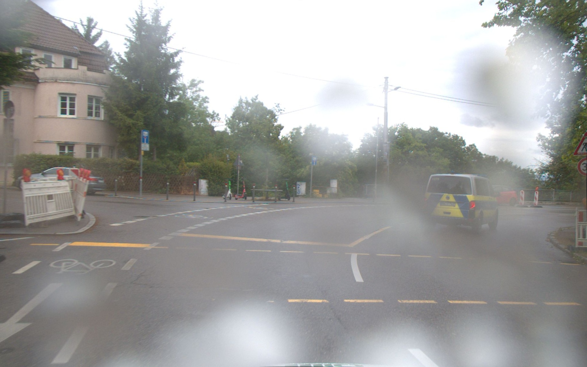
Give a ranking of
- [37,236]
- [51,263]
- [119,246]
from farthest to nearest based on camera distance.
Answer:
1. [37,236]
2. [119,246]
3. [51,263]

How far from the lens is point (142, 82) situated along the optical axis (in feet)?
108

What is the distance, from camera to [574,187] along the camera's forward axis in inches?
1845

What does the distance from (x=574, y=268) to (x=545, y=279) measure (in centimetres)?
225

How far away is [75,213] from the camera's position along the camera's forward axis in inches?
523

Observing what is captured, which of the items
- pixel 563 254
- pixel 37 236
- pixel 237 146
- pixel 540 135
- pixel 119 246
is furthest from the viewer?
pixel 540 135

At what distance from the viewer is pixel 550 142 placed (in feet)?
57.5

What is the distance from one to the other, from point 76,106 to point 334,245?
87.5 feet

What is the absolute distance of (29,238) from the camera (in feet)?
35.7

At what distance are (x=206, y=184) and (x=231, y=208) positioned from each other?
44.4 ft

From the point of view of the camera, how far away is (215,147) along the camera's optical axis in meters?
47.7

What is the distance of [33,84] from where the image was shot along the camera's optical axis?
104ft

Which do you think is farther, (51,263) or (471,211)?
(471,211)

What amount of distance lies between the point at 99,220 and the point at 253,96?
1784 inches

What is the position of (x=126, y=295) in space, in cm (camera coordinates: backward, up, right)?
(-626, -139, -218)

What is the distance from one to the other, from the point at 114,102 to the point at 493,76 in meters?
23.9

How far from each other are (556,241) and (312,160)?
77.3 feet

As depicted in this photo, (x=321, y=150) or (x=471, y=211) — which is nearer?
(x=471, y=211)

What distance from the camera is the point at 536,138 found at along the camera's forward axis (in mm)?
61074

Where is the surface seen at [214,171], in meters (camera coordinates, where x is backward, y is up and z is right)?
(-33.94, 0.60, -5.78)

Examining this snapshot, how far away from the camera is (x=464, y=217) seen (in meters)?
16.2

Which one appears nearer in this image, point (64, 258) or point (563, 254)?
point (64, 258)

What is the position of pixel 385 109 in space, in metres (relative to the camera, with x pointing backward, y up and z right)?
(-40.62, 5.57, 7.17)
